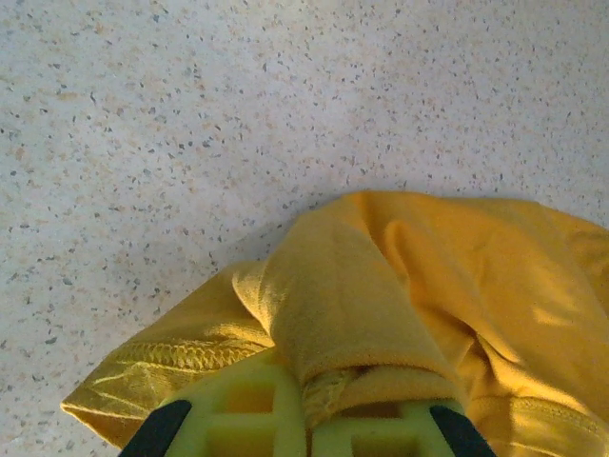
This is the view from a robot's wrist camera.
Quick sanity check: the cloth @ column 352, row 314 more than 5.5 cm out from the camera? Yes
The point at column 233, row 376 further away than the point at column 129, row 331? No
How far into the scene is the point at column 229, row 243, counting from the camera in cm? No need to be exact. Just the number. 19
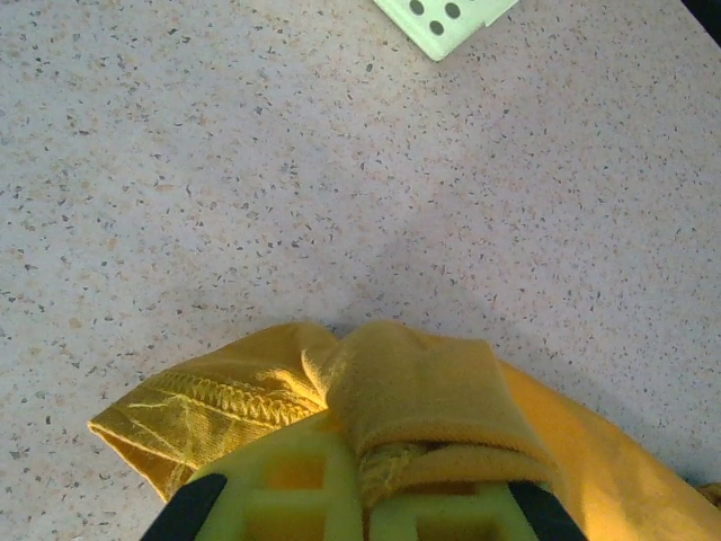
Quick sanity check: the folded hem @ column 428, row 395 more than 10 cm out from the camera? No
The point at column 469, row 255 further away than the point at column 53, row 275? Yes
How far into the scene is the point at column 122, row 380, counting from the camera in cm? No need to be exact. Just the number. 19
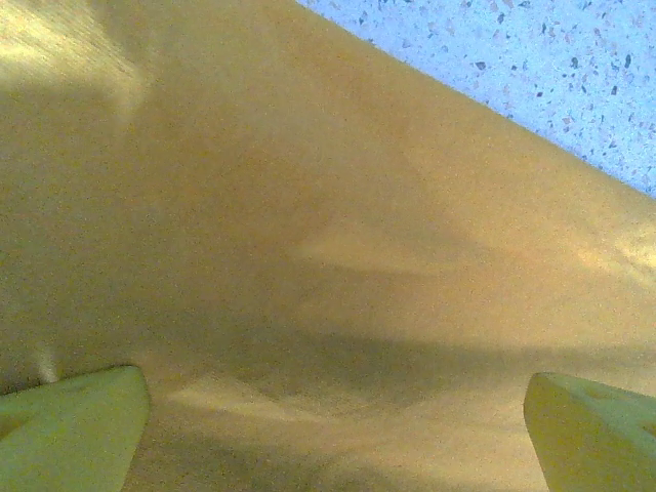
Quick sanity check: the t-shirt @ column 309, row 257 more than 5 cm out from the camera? Yes
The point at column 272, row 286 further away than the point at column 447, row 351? No
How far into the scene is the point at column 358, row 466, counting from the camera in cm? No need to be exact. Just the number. 12
